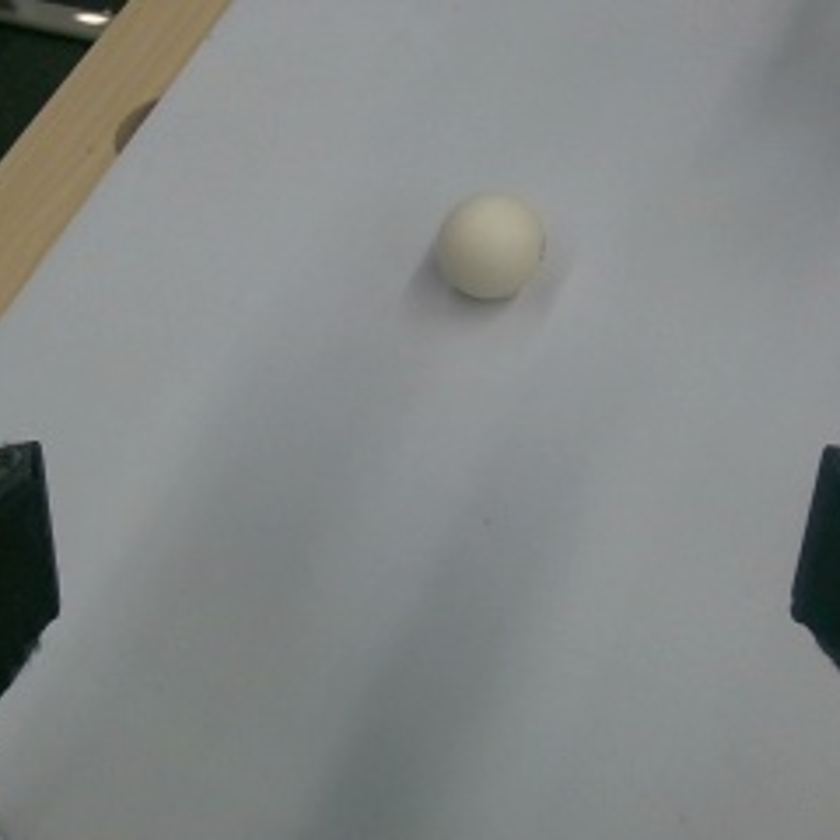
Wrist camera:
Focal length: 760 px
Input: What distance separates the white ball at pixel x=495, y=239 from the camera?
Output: The depth is 0.275 m.
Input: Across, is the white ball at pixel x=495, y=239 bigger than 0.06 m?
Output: Nope.
